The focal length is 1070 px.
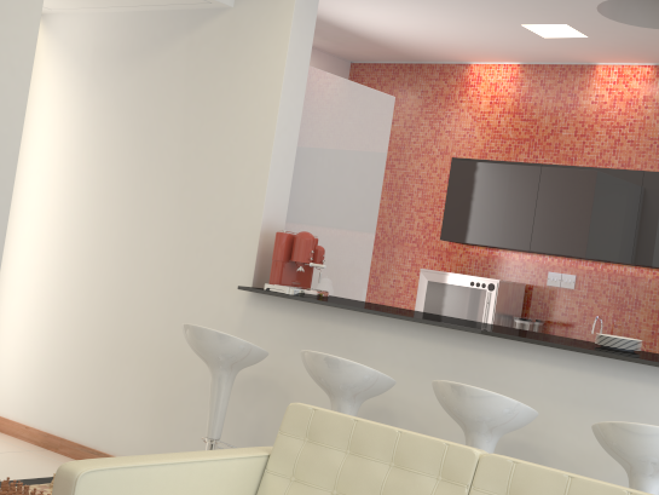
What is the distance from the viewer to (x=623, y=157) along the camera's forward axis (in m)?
7.85

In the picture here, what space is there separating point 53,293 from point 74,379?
59 cm

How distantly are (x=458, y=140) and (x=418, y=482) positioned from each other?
576 centimetres

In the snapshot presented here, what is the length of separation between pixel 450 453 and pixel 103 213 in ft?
12.8

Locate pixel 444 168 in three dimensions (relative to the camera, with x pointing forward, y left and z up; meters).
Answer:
(8.85, -0.96, 0.65)

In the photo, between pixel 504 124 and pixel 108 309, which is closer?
pixel 108 309

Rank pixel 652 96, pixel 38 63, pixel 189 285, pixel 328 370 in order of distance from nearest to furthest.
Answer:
pixel 328 370 < pixel 189 285 < pixel 38 63 < pixel 652 96

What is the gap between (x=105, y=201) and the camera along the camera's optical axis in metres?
6.67

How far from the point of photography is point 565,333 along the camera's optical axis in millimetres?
8006

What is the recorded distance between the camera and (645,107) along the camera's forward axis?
25.5 feet

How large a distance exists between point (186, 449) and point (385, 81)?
440cm

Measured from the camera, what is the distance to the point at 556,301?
8079mm

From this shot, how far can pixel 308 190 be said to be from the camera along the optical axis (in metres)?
6.35

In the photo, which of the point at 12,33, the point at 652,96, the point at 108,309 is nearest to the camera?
the point at 12,33

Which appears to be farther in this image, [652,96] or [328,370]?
[652,96]

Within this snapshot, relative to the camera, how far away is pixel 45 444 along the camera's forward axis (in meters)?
6.77

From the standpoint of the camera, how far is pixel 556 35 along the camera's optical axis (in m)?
7.42

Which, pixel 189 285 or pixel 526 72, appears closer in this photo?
pixel 189 285

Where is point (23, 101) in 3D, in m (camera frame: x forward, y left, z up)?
(5.27, 1.48, 0.71)

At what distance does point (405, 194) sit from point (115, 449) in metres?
3.68

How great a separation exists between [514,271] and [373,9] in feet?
7.71

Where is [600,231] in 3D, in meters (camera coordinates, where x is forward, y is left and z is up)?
(7.53, -1.93, 0.11)

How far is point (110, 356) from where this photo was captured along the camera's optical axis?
21.3 feet
